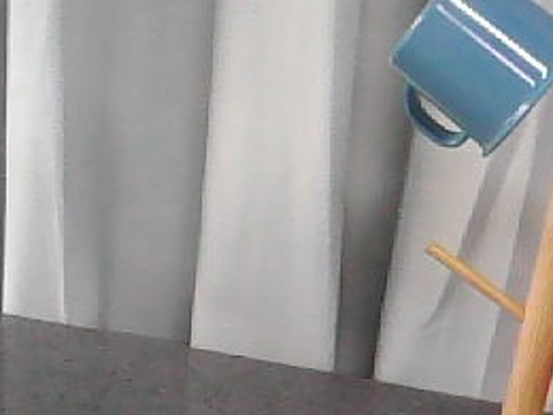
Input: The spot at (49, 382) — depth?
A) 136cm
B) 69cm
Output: B
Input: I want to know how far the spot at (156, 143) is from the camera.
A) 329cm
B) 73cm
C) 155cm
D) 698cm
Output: B
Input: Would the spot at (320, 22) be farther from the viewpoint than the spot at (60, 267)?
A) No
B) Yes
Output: A
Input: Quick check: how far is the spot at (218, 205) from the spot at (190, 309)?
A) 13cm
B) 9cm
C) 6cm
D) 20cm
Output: B
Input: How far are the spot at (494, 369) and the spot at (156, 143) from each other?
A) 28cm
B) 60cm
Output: A
